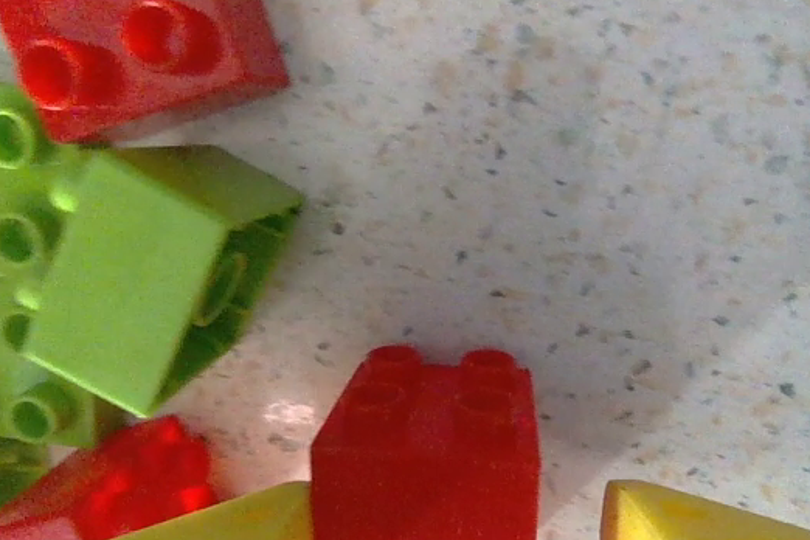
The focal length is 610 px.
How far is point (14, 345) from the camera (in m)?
0.102
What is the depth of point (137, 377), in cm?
8.2
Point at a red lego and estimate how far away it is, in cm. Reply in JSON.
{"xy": [425, 514], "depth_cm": 8.2}
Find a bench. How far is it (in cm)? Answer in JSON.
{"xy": [700, 141], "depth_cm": 9.8}
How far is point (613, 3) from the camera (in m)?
0.094
